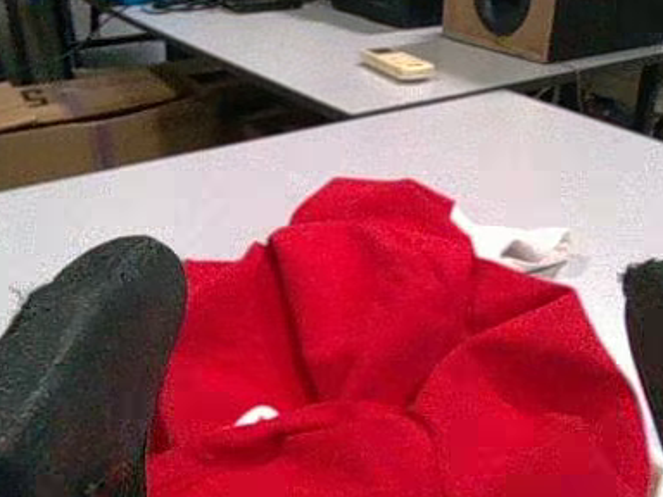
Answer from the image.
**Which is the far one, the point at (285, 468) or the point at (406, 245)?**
The point at (406, 245).

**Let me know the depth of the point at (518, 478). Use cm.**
21.6 cm.

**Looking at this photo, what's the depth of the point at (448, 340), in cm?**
28.6 cm.

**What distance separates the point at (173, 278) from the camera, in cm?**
9.9 cm.

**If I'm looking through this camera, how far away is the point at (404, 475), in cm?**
22.2 cm.

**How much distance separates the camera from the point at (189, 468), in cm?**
22.4 cm.

